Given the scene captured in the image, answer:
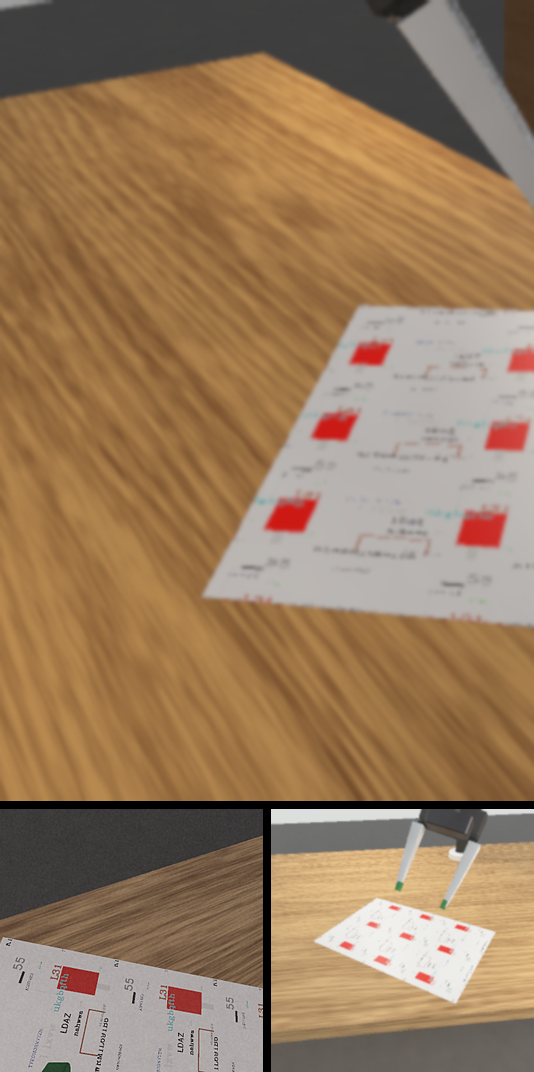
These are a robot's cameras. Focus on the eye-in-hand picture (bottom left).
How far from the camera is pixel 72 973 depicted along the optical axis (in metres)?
0.212

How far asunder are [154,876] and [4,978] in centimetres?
16.2

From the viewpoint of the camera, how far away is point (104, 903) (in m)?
0.248

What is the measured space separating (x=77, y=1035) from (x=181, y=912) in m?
0.141

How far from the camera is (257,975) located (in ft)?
0.791

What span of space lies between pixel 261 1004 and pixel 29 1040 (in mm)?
180

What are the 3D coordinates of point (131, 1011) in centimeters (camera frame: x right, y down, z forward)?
(0.0, 5.2, 20.7)

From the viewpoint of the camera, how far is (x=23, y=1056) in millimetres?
181

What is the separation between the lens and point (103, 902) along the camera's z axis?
248 millimetres

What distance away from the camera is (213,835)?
4.361 ft

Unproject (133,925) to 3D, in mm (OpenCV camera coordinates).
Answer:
(2, -13, 242)

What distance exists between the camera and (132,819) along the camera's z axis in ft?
4.198

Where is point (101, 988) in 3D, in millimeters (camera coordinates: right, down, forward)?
(-23, 36, 211)

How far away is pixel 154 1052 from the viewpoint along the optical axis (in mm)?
196

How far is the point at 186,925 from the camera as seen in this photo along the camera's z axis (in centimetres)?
25.3
